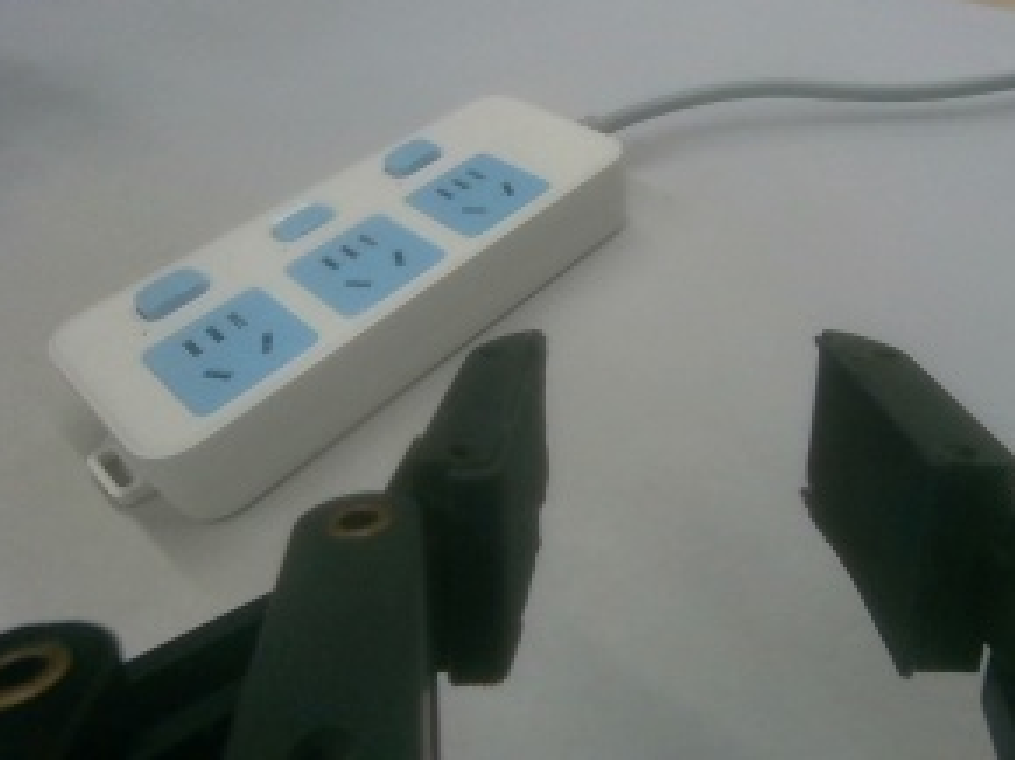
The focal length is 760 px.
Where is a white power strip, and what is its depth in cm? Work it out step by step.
Location: (236, 358)
Edges: (108, 438), (616, 163)
Apparent size = √((616 − 108)² + (438 − 163)²) = 578 px
Actual size ≈ 15.8 cm
Depth = focal length × actual size ÷ apparent size = 760 × 15.8 ÷ 578 = 20.8 cm
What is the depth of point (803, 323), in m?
0.229
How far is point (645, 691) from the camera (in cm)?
15.7
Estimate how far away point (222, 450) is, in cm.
17.7
